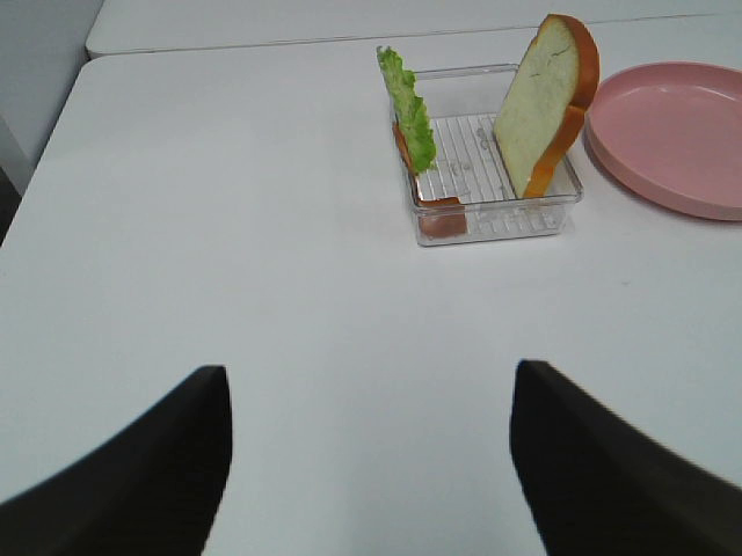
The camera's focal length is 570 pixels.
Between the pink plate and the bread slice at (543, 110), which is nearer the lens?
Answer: The bread slice
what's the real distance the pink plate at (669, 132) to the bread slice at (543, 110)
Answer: 6.9 in
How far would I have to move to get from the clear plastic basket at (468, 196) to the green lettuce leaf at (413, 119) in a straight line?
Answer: 3.4 in
